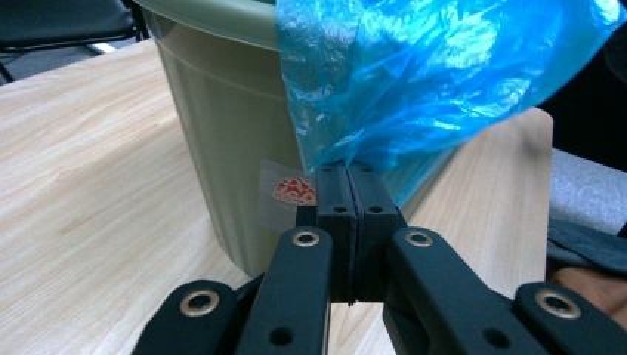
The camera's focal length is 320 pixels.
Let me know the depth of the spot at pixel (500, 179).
approx. 36.0 cm
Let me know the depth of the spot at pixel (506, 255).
approx. 28.4 cm
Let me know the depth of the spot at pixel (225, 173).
approx. 16.0 cm
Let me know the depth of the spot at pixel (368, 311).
approx. 23.5 cm
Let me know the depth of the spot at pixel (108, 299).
approx. 22.1 cm
